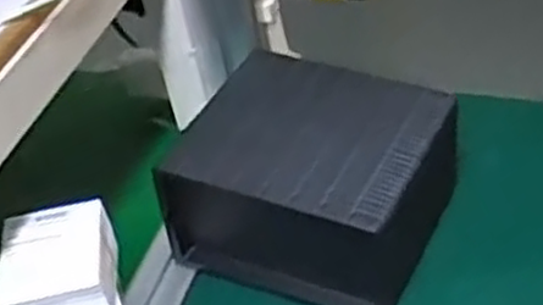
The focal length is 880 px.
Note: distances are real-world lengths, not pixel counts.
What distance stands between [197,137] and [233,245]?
0.277 feet

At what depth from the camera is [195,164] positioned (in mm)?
565

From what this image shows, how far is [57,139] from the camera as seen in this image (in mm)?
755

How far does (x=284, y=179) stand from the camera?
0.549m

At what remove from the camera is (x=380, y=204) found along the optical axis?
52.8cm

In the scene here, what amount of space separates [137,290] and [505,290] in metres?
0.255

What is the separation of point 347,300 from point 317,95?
5.58 inches

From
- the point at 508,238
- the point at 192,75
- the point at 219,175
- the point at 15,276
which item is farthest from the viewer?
the point at 192,75

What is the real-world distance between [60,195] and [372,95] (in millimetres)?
297

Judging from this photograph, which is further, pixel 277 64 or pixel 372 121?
pixel 277 64

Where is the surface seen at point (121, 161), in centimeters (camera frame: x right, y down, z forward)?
(-12.7, 0.8, 76.1)

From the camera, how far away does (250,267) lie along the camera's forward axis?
2.016 feet

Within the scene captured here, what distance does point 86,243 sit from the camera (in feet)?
1.637

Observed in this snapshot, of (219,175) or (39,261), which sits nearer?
(39,261)

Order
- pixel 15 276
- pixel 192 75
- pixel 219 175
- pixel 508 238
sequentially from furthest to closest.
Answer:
pixel 192 75, pixel 508 238, pixel 219 175, pixel 15 276

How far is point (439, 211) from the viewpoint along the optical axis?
618 mm

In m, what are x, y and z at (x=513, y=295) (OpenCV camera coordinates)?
(0.166, 0.098, 0.593)

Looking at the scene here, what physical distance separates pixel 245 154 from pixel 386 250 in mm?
112

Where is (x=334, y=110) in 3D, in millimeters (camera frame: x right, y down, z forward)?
(43, -29, 596)

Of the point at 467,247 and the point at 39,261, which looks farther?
the point at 467,247

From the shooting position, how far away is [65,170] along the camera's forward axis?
753 millimetres

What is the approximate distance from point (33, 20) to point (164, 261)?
22.1 cm

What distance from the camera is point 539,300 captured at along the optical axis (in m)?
0.591
